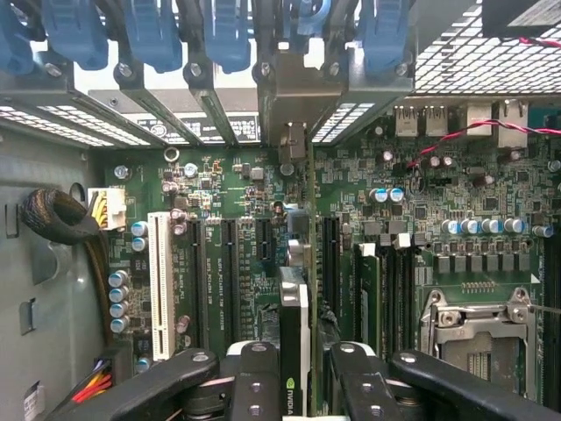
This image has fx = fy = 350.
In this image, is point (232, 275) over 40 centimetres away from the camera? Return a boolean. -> False
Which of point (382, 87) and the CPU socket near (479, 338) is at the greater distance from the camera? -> The CPU socket near (479, 338).
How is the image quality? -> Well lit, fairly clear, slightly grainy
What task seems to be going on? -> Handling a card inside a computer
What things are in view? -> Green circuit board, expansion slots, CPU socket, NVIDIA card, cables, blue clips, black gripper
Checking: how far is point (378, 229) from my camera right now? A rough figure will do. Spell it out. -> Twenty-one centimetres.
